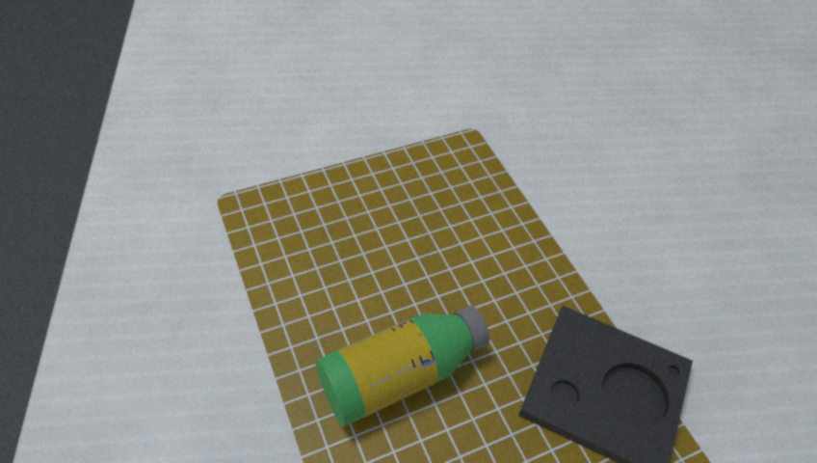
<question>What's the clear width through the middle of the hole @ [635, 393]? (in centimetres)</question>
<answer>5</answer>
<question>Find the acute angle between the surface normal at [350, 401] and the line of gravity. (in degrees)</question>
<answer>49</answer>
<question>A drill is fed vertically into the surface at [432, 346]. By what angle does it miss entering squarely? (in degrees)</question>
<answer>24</answer>
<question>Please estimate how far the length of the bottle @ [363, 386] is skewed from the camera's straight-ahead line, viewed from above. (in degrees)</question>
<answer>58</answer>
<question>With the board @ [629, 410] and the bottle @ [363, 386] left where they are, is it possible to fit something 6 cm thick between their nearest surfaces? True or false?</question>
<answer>false</answer>
